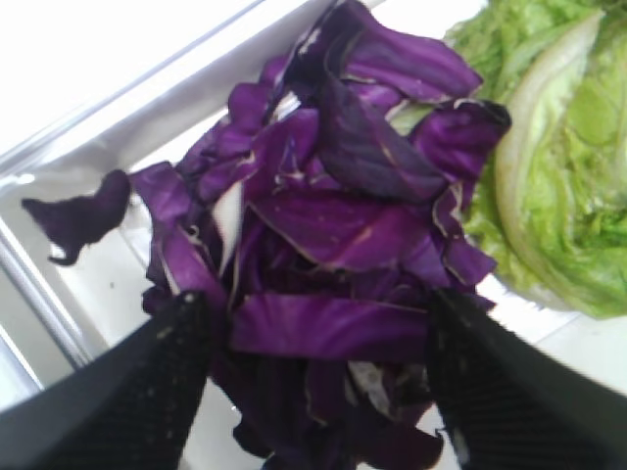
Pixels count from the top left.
Tell me the horizontal and vertical moves to align the end effector with the purple cabbage at <333, 246>. Report lengths in cm.
-> 0.4 centimeters to the right, 1.8 centimeters up
How far forward until the jaws are level with the purple cabbage at <333, 246>? Report lengths in cm.
-> 0.7 centimeters
